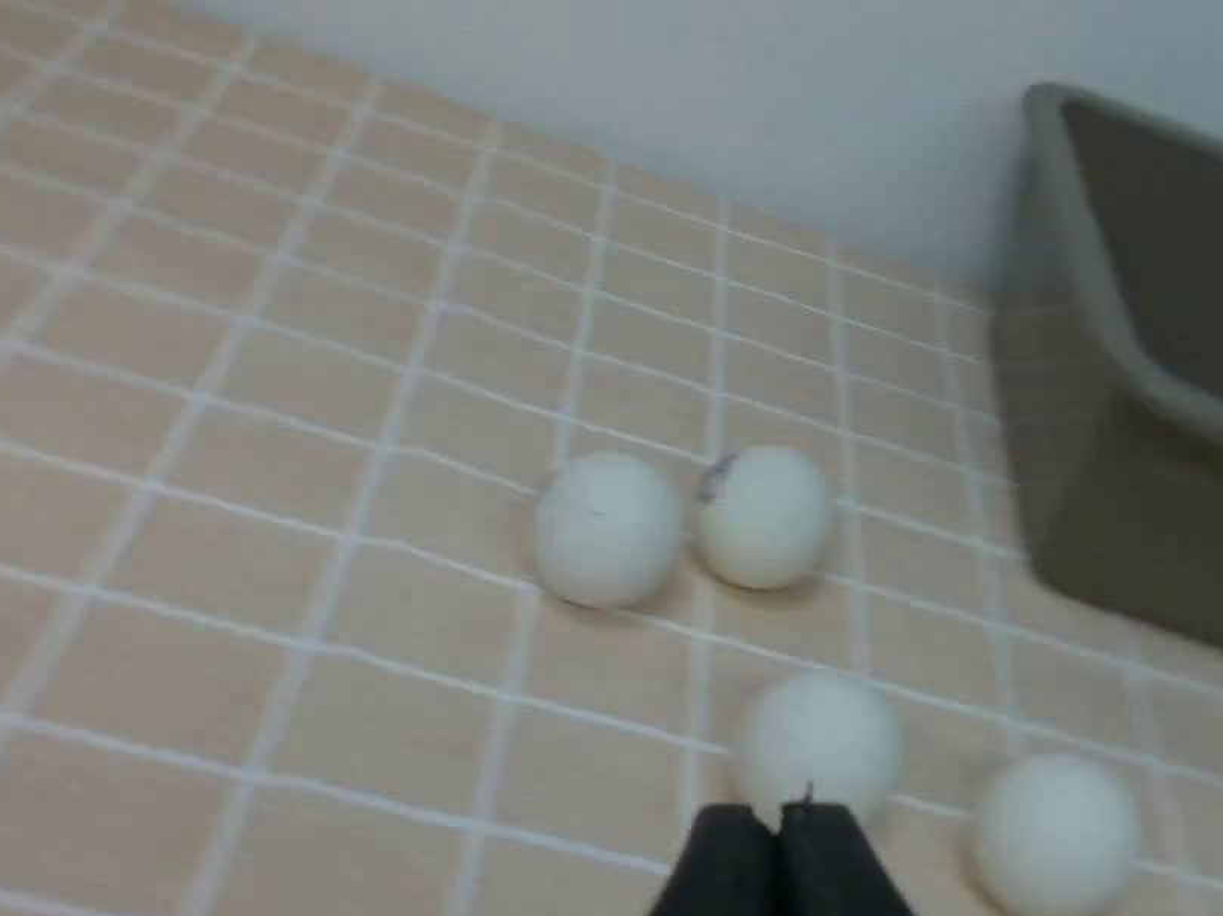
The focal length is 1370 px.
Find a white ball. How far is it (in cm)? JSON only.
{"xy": [608, 529], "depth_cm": 33.0}
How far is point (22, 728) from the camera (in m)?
0.267
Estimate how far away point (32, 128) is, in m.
0.427
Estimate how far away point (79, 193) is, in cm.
40.9
